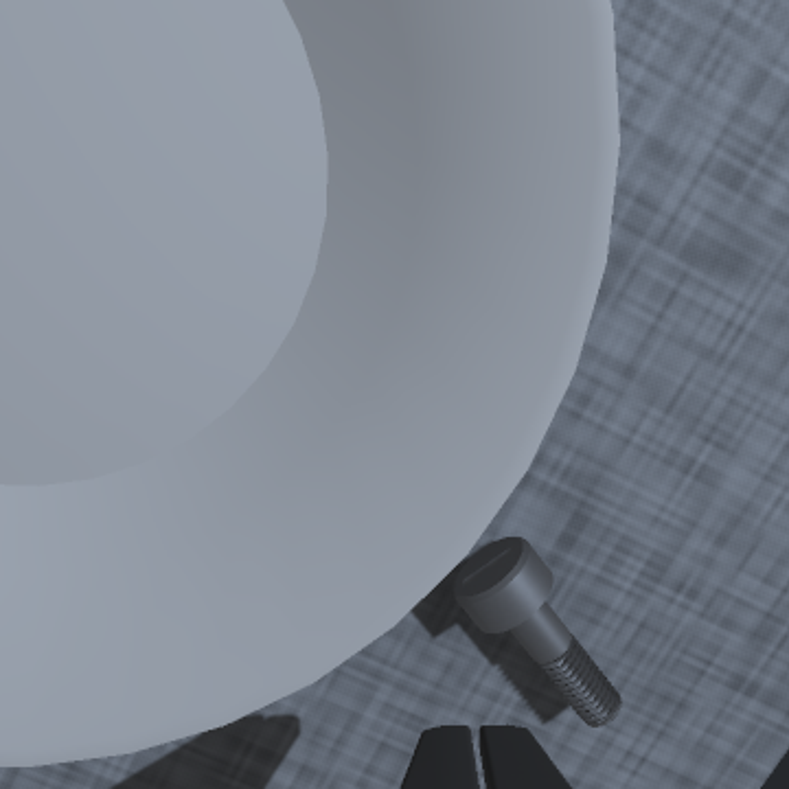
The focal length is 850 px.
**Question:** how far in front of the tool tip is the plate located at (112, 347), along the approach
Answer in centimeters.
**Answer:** 4.0

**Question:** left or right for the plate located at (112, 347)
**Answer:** left

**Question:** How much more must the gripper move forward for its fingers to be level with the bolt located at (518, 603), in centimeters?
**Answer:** 3.1

